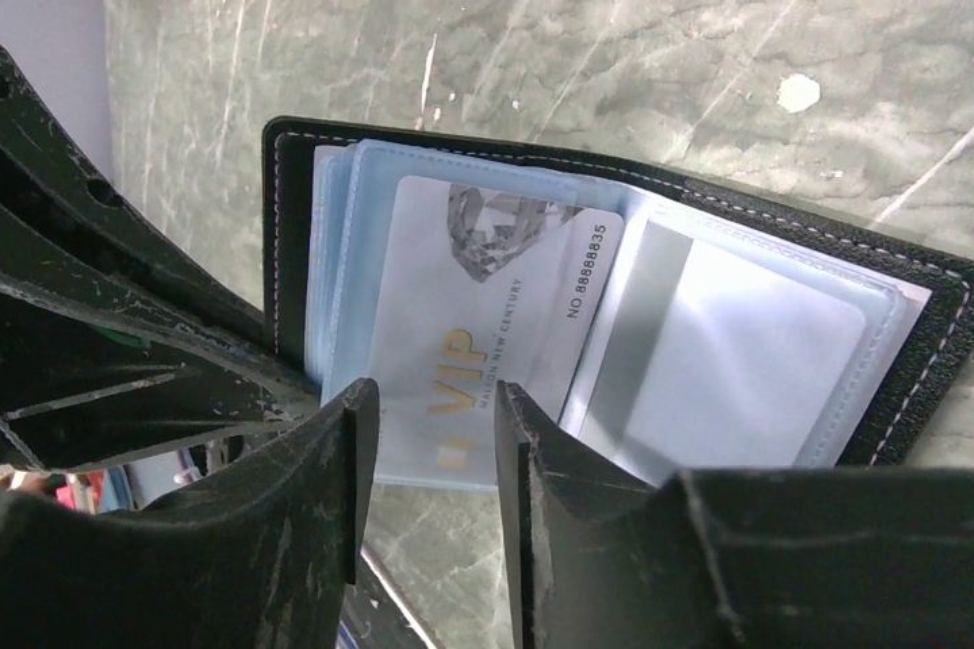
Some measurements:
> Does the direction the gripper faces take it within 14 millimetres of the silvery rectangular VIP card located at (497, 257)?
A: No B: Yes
A
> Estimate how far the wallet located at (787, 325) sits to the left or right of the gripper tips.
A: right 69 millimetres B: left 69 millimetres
A
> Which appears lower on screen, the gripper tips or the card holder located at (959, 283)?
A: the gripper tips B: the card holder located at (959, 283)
A
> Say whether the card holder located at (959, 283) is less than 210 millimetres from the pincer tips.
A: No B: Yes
B
